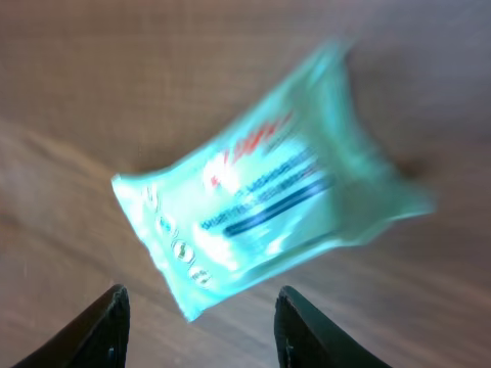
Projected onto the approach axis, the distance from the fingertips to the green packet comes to 4.8 centimeters.
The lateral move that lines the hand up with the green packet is 3.5 centimeters right.
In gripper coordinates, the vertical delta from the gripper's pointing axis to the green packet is 1.3 centimeters up.
